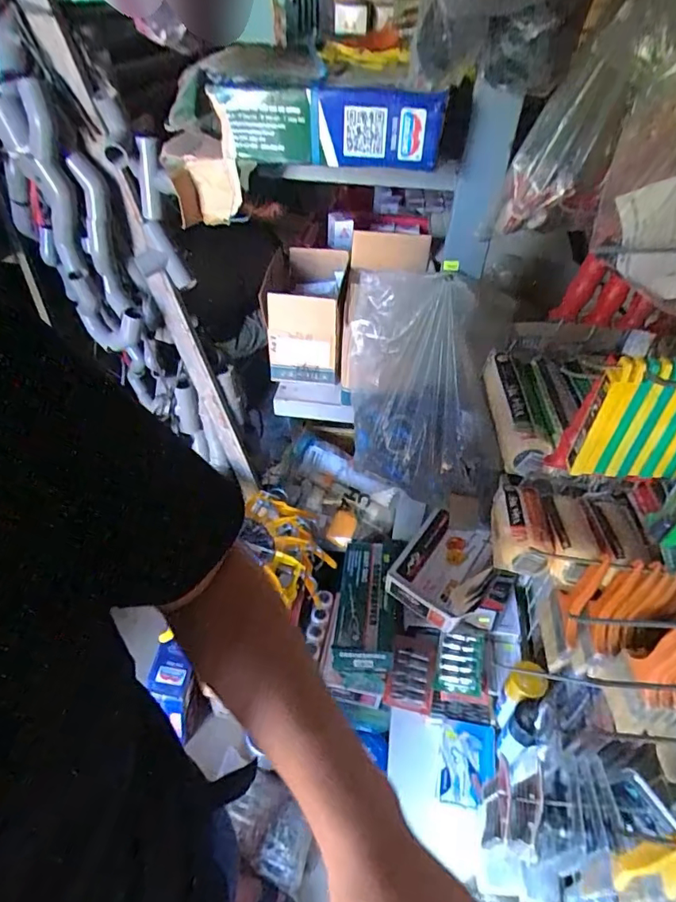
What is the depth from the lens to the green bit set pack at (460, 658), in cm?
104.9
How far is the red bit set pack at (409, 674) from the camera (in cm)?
105.5
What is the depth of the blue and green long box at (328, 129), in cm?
61.0
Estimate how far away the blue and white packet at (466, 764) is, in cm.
96.2
